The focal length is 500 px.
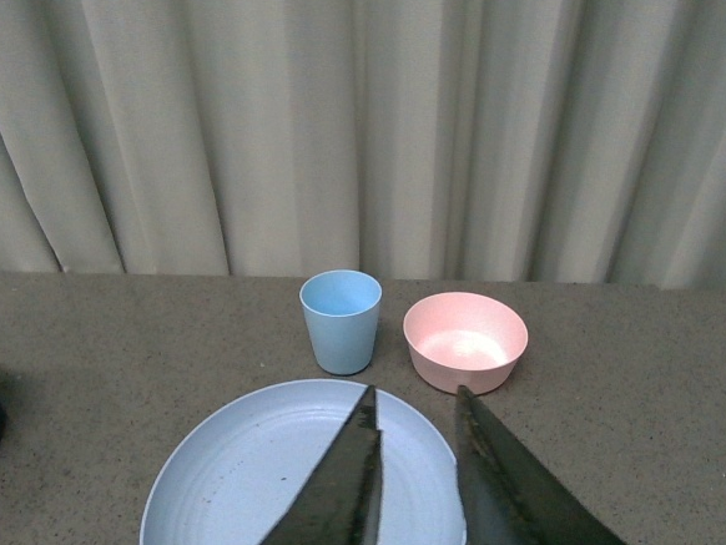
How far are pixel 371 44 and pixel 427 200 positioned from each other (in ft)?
0.593

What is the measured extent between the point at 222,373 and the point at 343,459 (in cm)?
45.0

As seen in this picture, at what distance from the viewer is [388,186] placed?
60.0 centimetres

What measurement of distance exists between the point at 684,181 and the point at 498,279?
24.1 centimetres

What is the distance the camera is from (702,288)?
642 millimetres

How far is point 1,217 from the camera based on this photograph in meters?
0.624

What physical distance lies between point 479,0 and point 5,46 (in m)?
0.475

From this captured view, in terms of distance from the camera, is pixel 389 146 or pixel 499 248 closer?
pixel 389 146

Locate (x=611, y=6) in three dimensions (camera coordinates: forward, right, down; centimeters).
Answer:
(49.9, 24.9, -26.6)

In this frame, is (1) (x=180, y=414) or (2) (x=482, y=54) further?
(2) (x=482, y=54)

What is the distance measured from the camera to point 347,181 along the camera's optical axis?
0.584m

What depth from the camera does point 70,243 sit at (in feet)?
2.088

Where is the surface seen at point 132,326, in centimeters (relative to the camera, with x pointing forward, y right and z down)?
(56.8, -26.4, 6.2)

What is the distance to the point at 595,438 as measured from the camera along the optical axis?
422 millimetres

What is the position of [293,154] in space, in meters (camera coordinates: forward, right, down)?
(0.561, -0.077, -0.133)

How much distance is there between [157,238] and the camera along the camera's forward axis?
0.626 metres

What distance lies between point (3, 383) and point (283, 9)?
0.462 metres

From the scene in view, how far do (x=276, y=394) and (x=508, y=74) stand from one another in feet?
1.332

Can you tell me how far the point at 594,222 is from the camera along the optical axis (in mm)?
604

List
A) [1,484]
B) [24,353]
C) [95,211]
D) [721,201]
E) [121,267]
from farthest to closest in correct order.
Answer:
[121,267]
[95,211]
[721,201]
[24,353]
[1,484]

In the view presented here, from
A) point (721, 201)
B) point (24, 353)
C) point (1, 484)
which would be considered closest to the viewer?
point (1, 484)

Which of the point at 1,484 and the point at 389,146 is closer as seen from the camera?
the point at 1,484

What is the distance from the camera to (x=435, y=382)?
46.3 cm
